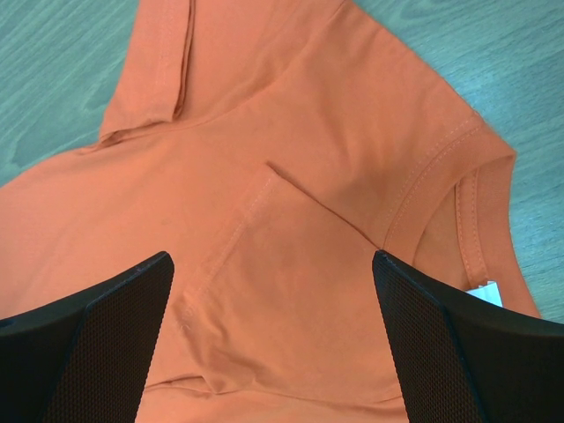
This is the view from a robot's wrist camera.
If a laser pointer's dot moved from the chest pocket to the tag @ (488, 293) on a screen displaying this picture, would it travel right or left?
right
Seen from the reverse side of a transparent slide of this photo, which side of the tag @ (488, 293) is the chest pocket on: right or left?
right
